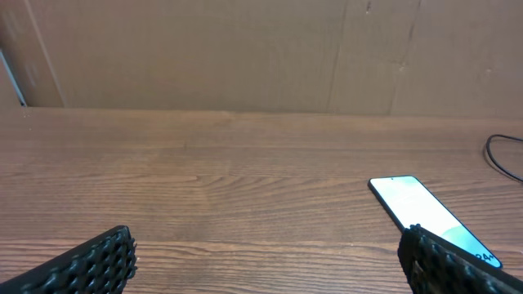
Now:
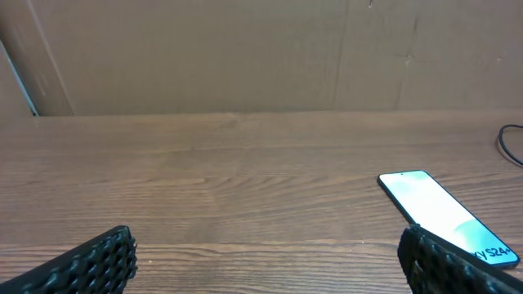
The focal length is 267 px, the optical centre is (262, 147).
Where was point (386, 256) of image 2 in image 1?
[375, 259]
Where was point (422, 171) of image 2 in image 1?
[411, 177]
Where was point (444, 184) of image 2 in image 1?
[432, 190]
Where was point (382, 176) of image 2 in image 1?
[372, 180]
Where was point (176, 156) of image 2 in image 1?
[169, 153]
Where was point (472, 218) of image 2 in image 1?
[459, 224]
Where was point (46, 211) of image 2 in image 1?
[32, 204]
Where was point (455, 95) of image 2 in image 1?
[446, 104]
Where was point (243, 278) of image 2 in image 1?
[232, 277]
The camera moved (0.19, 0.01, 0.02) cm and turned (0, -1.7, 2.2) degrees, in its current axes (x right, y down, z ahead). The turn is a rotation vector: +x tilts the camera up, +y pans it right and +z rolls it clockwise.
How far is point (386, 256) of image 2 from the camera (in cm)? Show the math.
Same point in image 1: (375, 259)
Lens distortion: small
Without the rotation = (375, 259) rotated by (0, 1.7, -2.2) degrees = (389, 256)
Disparity in x = 389 − 386 = 3 px, too small to triangulate
Depth ≈ 27.8 cm
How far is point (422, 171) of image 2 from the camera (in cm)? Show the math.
Same point in image 1: (411, 177)
Lens distortion: small
Without the rotation = (411, 177) rotated by (0, 1.7, -2.2) degrees = (423, 172)
Disparity in x = 423 − 422 = 1 px, too small to triangulate
Depth ≈ 38.7 cm
